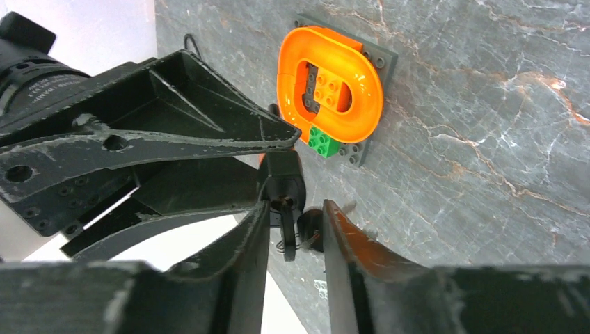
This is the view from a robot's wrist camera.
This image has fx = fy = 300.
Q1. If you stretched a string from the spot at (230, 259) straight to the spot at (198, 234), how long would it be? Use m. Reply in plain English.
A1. Best guess: 0.718 m.

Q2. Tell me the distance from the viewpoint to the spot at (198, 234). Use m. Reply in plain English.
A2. I'd estimate 0.742 m.

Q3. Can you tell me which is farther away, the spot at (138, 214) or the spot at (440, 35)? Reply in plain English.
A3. The spot at (440, 35) is further.

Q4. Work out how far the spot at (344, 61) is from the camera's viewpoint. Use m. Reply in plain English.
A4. It's 0.273 m away.

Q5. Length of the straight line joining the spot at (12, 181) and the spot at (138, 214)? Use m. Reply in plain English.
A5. Close to 0.062 m.

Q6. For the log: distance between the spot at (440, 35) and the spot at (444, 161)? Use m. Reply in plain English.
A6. Straight line: 0.104 m.

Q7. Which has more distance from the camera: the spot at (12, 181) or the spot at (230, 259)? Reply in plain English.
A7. It would be the spot at (12, 181).

